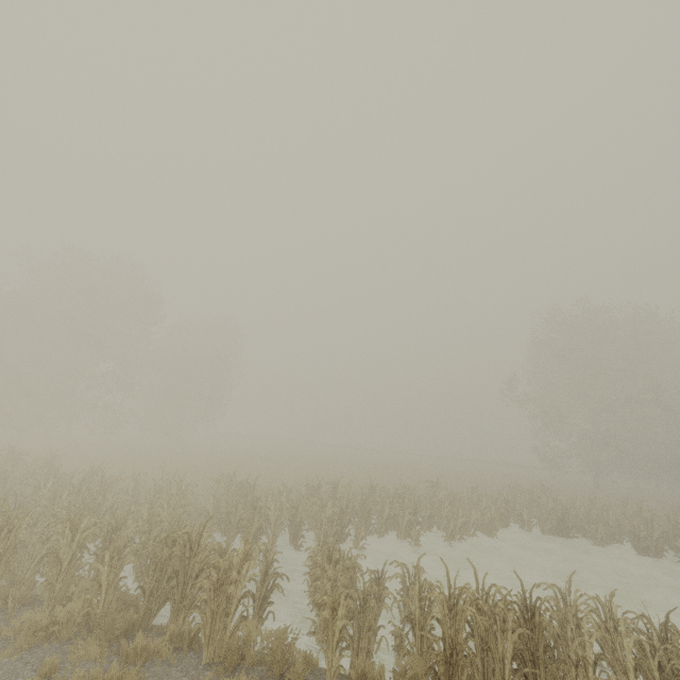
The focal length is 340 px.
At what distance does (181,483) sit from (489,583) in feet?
38.7

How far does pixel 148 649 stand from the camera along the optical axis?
19.3 ft

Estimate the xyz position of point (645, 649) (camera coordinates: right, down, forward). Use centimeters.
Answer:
(565, 573, 629)

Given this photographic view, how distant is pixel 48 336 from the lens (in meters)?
29.6

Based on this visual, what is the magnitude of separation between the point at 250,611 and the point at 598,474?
3461 centimetres

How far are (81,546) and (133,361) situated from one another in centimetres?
2832

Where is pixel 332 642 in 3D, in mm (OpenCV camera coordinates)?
(-132, 5015, 5641)

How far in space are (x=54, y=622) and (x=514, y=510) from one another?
19026mm

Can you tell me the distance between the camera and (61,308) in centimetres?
3231

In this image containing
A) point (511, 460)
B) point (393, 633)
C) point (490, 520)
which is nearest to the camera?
point (393, 633)

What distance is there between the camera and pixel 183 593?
679cm

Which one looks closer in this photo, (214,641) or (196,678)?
(196,678)

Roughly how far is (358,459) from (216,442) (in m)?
18.3

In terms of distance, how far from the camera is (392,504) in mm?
15320

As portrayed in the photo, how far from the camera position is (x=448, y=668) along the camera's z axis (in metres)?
5.13

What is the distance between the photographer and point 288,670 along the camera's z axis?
18.2 ft

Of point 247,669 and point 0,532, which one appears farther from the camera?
point 0,532

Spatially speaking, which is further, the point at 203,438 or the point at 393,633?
the point at 203,438

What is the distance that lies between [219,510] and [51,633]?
704cm

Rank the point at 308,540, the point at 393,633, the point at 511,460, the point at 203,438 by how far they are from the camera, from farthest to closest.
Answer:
the point at 511,460, the point at 203,438, the point at 308,540, the point at 393,633

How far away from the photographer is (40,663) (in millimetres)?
5586

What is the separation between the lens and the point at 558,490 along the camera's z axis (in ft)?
91.8
